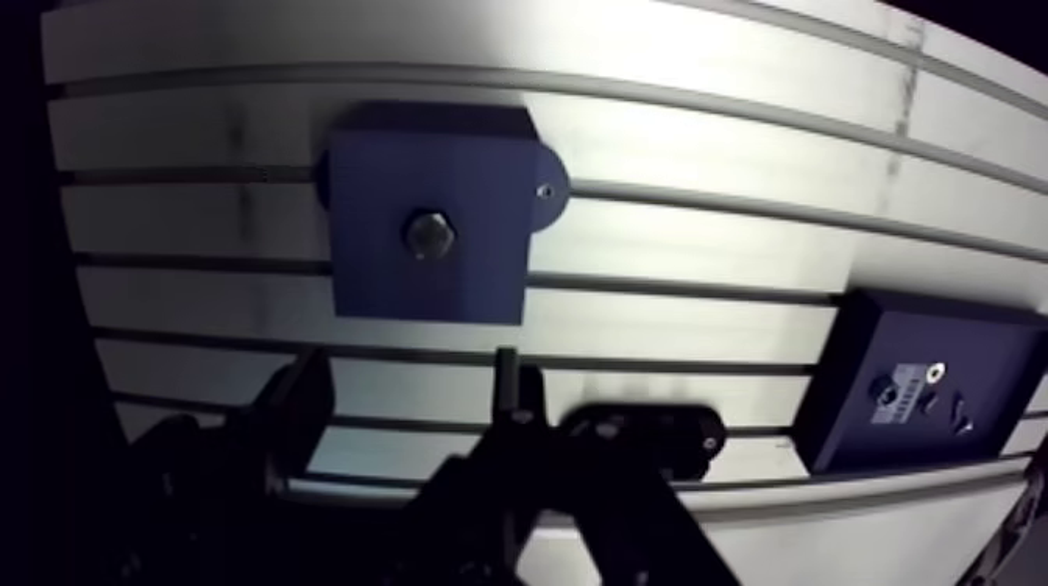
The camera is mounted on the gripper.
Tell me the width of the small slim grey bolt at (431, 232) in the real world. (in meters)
~0.018 m
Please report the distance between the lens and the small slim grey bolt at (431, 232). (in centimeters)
~21.1 cm
